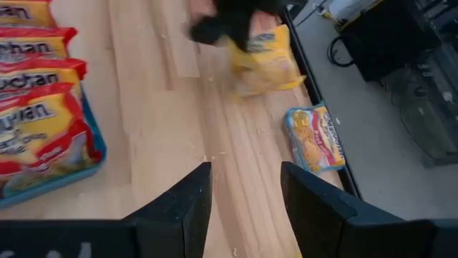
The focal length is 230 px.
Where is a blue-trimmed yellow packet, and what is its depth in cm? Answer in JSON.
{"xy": [317, 147], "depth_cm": 42.8}
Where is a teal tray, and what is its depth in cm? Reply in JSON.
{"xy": [64, 181], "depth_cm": 23.9}
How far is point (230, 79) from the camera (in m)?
0.440
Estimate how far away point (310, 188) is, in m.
0.078
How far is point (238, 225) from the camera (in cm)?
34.7
